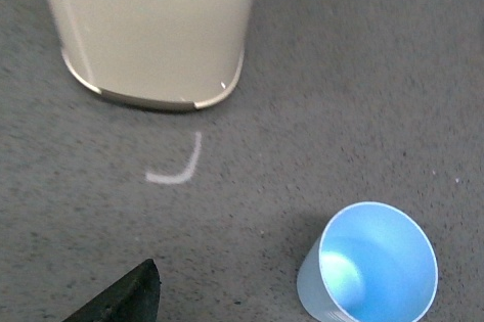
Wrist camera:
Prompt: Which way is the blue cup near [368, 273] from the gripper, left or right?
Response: Looks like right.

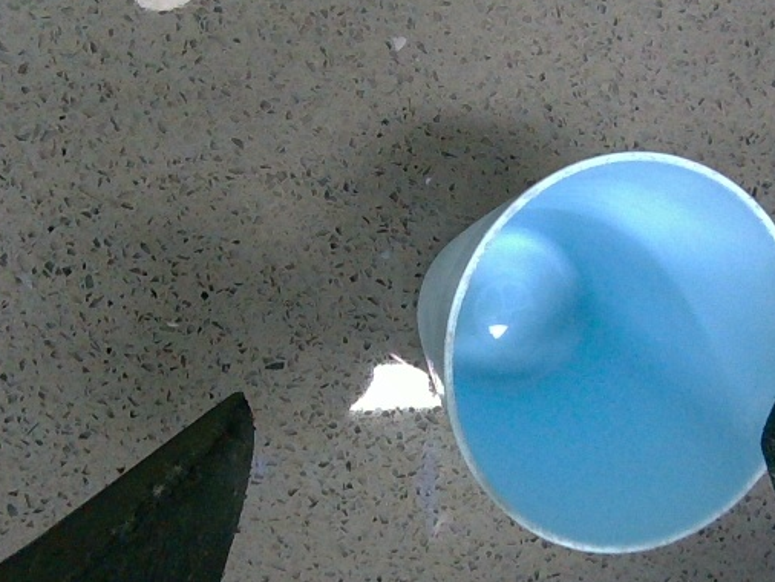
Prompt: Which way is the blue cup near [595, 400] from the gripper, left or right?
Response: Looks like right.

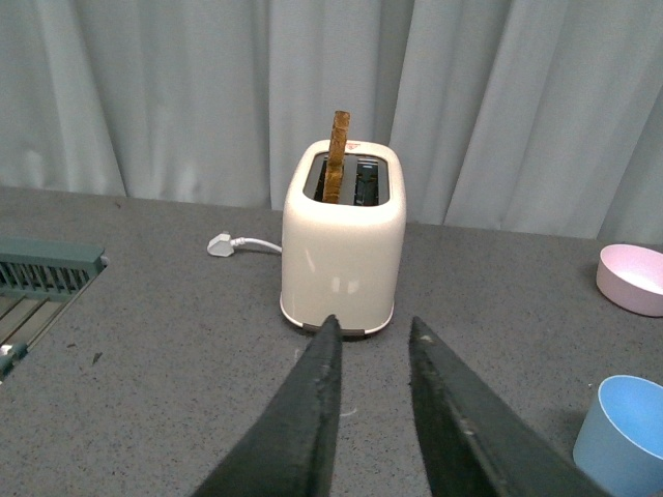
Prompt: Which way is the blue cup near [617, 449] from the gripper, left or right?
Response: Looks like right.

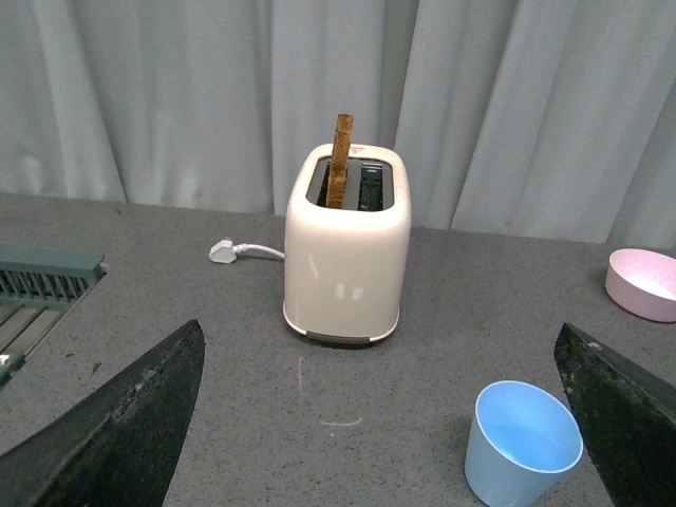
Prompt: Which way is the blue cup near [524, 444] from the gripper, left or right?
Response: Looks like right.

